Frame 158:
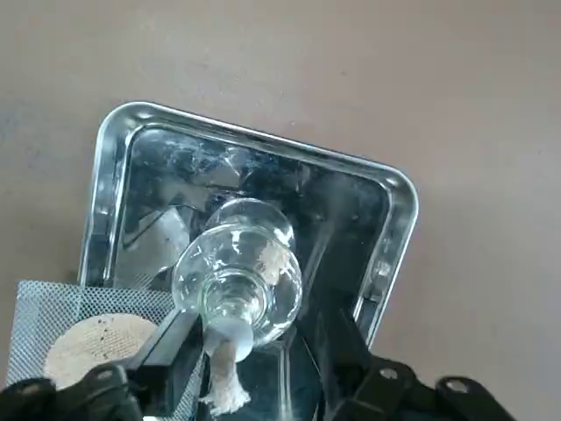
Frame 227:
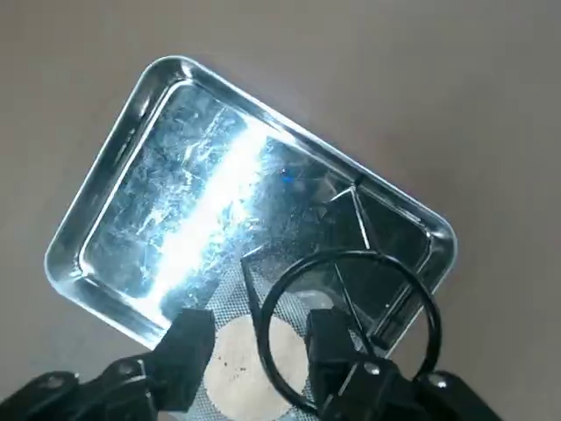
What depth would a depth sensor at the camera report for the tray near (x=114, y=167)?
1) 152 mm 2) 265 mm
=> 2
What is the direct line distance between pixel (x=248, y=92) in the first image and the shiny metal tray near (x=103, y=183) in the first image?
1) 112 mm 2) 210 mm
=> 1
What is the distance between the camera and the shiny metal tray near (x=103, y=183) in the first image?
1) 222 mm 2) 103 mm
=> 1
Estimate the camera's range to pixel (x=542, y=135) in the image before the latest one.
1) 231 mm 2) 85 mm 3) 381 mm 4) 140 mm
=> 1
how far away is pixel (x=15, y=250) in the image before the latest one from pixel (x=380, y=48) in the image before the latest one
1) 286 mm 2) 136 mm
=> 1
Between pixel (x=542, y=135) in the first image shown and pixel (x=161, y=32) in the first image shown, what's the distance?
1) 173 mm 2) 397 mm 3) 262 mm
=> 3
